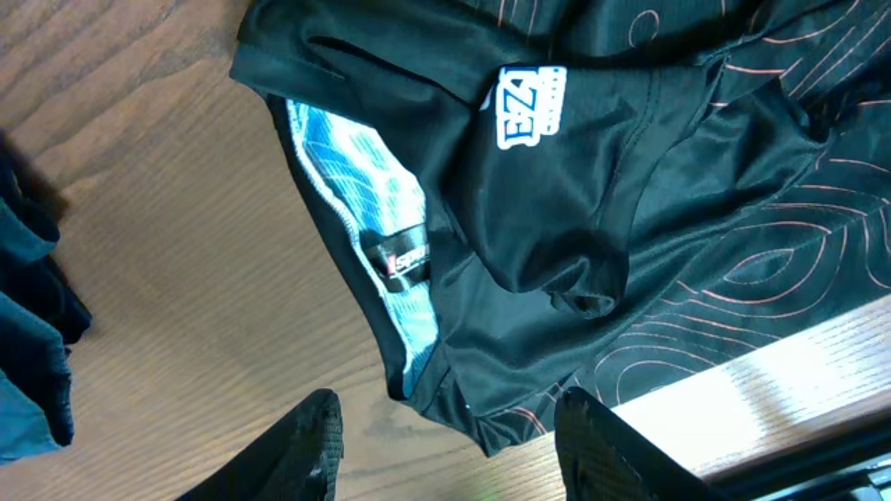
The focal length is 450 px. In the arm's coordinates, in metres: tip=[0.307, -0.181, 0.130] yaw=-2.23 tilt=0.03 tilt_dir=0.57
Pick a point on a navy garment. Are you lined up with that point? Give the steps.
Navy garment: at (45, 317)
Where the gripper would land: (456, 209)
Gap right in the image ≈ -0.214 m
Gap up in the image ≈ -0.063 m
Image right, in the arm's axes = (cos(yaw), sin(yaw)) = (cos(-2.23), sin(-2.23)) = (-0.612, -0.790)
Image up, in the arm's axes = (-sin(yaw), cos(yaw)) = (0.790, -0.612)
Move = gap right * image right + gap up * image up = -0.214 * (-0.612, -0.790) + (-0.063) * (0.790, -0.612) = (0.081, 0.208) m
Target = tip + move = (0.307, -0.181) + (0.081, 0.208) = (0.388, 0.027) m
Distance to move = sqrt(0.081^2 + 0.208^2) = 0.223 m
Lined up (within 0.02 m)? 0.223 >= 0.02, so no
